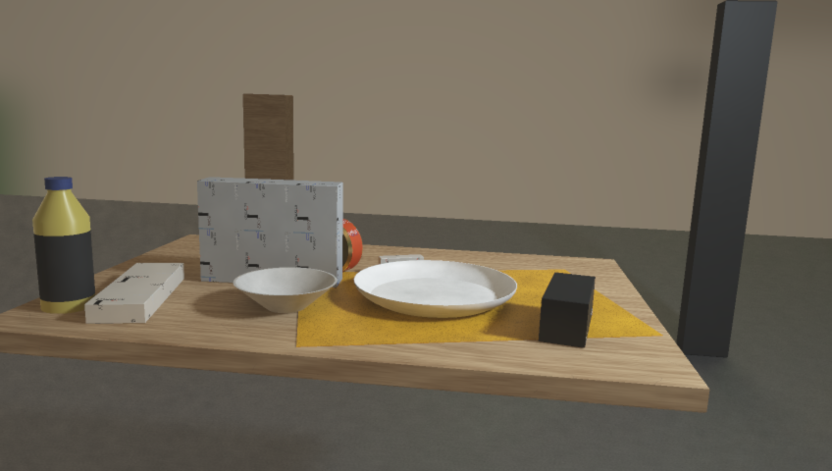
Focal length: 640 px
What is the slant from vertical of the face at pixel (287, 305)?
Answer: approx. 49 degrees
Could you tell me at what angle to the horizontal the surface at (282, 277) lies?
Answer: approx. 42 degrees
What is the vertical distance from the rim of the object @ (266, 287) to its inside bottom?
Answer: approx. 0.033 meters
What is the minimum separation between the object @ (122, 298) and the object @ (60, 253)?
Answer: approx. 0.015 meters
